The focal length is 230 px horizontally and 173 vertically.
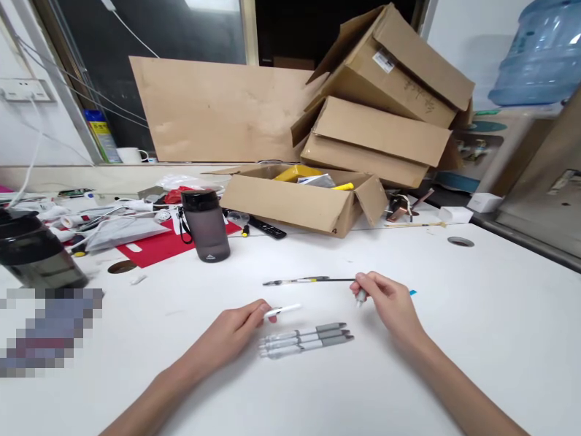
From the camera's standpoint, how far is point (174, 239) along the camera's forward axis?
0.673 m

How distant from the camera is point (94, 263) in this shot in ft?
1.884

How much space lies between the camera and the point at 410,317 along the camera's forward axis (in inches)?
11.57

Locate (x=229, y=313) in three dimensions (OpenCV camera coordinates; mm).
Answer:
(-85, 179, 328)

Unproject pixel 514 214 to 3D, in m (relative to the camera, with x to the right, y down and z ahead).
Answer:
(0.714, -0.015, 0.686)

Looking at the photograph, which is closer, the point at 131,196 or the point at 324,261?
the point at 324,261

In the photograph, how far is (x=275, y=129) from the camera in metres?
1.086

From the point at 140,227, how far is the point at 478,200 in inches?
43.97

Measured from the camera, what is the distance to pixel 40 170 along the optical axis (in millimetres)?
1331

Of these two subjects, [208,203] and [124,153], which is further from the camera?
[124,153]

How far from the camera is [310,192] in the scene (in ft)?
2.025

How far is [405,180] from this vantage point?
0.820 m

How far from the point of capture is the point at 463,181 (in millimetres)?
967

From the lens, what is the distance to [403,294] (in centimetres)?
31.6

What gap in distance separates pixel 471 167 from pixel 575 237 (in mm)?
521

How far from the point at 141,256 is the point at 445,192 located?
3.945 feet

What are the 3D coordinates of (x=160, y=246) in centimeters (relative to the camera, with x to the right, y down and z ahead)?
(-35.2, 10.2, 64.3)

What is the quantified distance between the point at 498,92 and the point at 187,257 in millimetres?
1335

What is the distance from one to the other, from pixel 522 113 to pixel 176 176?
1323 millimetres

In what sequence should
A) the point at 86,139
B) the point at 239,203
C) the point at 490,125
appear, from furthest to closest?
1. the point at 86,139
2. the point at 490,125
3. the point at 239,203

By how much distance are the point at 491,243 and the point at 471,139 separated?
62.1 cm

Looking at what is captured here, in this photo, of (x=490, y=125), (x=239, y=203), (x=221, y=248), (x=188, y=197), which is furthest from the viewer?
(x=490, y=125)

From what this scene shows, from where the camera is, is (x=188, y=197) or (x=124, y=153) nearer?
(x=188, y=197)
